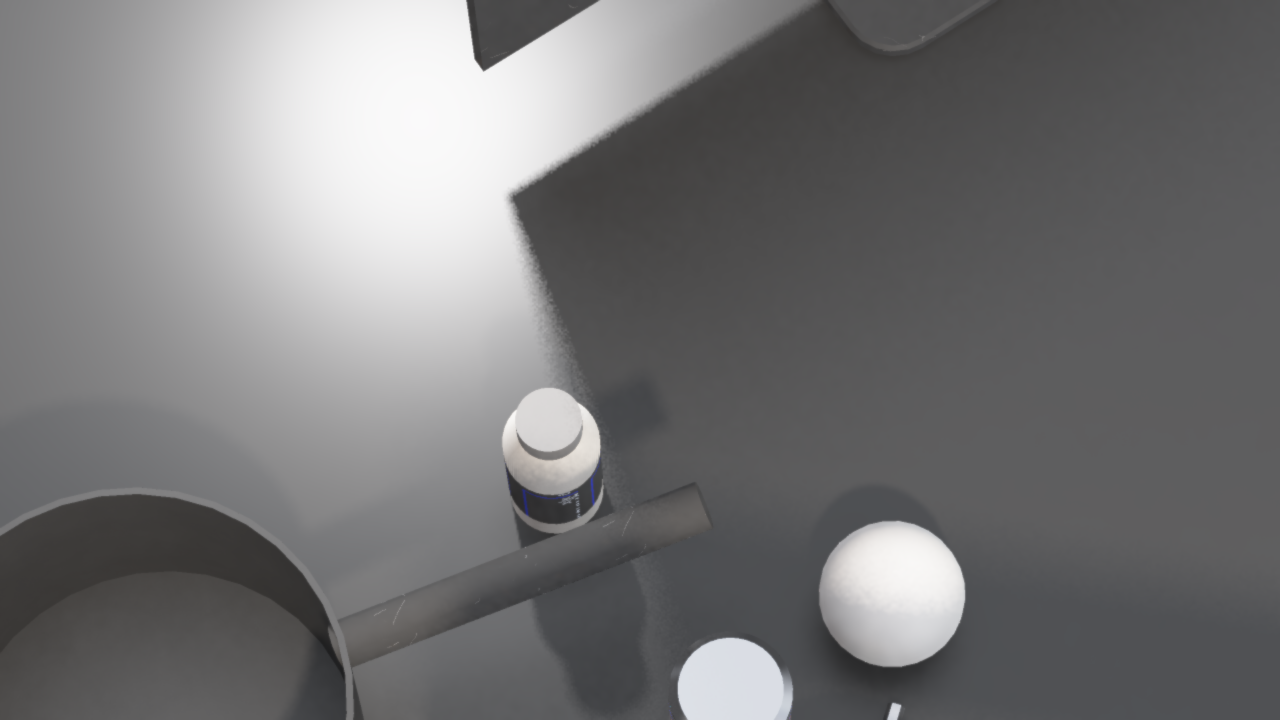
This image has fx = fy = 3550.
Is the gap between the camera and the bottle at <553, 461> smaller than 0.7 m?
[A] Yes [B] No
[B]
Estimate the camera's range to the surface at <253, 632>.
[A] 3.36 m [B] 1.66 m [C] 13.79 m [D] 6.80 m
[B]
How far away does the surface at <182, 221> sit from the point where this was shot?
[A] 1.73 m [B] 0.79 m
[A]
